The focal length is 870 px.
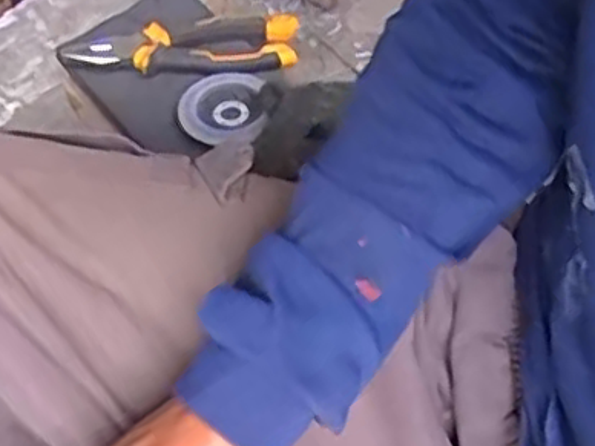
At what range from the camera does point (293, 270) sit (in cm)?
35.3

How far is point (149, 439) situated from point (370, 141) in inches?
5.99

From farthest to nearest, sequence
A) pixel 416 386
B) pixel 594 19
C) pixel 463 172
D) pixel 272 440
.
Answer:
pixel 416 386
pixel 463 172
pixel 272 440
pixel 594 19

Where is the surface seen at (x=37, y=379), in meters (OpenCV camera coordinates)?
(-0.125, 0.075, 0.413)

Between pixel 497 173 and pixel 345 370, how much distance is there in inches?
4.27

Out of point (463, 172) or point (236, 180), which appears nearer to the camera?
point (463, 172)

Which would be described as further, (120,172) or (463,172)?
(120,172)

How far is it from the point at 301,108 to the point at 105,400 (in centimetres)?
32.0

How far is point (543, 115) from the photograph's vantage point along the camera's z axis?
0.38 meters

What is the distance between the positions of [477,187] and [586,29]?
8.5cm

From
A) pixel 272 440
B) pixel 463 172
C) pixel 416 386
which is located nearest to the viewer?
pixel 272 440

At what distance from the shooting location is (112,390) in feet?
1.38

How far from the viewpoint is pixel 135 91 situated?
73.3 centimetres

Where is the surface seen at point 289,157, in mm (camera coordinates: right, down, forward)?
(-7, -48, 642)

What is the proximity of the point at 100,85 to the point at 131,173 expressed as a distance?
29.2 cm

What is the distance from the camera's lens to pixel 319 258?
35.5 cm

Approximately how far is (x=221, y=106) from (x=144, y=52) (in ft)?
0.27

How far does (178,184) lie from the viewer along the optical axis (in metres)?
0.46

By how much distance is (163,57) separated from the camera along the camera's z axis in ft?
2.41

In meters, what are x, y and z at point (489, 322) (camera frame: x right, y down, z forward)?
(0.095, 0.049, 0.433)

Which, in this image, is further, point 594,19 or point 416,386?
point 416,386

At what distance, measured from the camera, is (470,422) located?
1.375ft

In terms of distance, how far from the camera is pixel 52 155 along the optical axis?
1.546 feet
